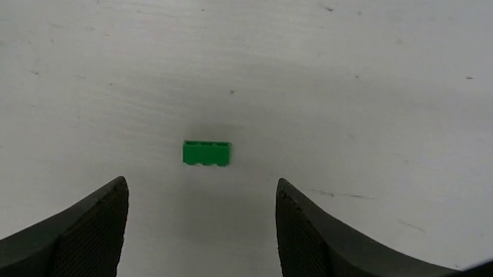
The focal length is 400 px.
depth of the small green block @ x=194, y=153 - 7.9 inches
